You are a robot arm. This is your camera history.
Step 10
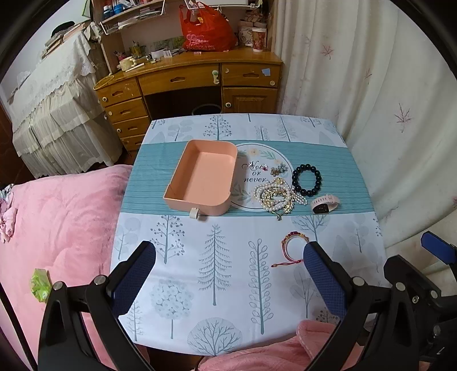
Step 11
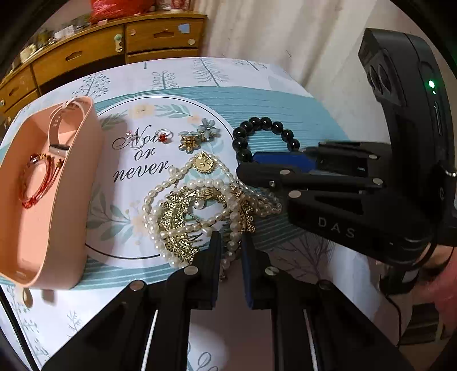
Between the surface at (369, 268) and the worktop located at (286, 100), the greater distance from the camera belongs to the worktop located at (286, 100).
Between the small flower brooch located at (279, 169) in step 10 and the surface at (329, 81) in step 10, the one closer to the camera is the small flower brooch located at (279, 169) in step 10.
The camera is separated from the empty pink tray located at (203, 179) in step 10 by 0.416 m.
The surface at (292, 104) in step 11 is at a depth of 0.257 m.
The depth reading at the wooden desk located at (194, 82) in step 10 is 0.857 m.
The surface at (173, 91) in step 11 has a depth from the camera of 0.206 m.
